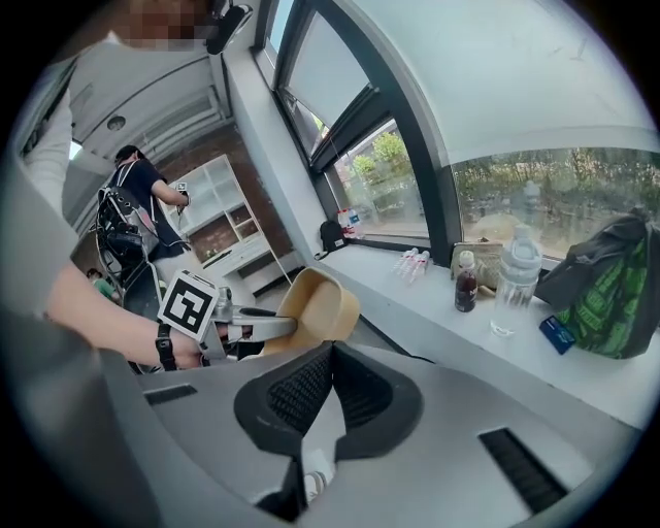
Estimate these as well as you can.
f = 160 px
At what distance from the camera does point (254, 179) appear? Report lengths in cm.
190.4 cm.

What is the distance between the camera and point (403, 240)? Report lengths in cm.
76.5 cm.

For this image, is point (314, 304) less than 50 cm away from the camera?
Yes.

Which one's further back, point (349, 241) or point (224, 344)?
Point (349, 241).

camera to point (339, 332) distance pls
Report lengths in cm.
15.8 cm.

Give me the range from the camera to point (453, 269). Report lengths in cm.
44.0 cm.

